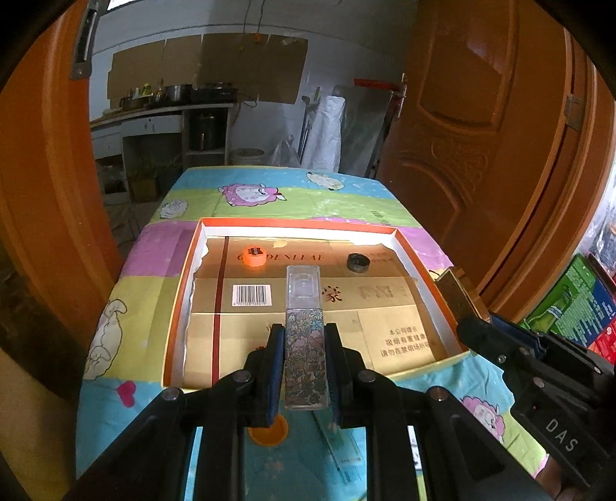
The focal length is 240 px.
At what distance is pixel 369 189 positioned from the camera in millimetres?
579

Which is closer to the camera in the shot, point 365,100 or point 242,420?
point 242,420

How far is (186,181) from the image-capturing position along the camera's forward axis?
45.6cm

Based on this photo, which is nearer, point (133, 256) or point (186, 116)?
point (133, 256)

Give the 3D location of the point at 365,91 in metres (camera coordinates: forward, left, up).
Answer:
(1.420, -0.474, 1.388)

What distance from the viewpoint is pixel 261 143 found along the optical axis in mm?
1856

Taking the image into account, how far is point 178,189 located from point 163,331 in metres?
0.34

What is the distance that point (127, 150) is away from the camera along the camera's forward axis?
3.993 feet

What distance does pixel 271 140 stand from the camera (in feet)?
6.12

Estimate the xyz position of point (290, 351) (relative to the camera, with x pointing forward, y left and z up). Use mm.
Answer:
(112, 7, -40)

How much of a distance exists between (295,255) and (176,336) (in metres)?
0.18

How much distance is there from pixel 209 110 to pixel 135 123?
545 millimetres

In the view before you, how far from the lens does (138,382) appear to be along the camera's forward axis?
15.5 centimetres

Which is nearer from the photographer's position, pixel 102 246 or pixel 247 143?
pixel 102 246

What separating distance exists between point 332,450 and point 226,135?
1.75 meters

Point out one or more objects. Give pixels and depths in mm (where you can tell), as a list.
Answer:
- black round lid [358, 262]: 304 mm
- cartoon sheep cloth [250, 192]: 444 mm
- orange-rimmed shallow box [296, 224]: 328 mm
- orange round cap [253, 256]: 281 mm
- orange disc [268, 431]

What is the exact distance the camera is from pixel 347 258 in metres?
0.31

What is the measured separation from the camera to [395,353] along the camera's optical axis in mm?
228
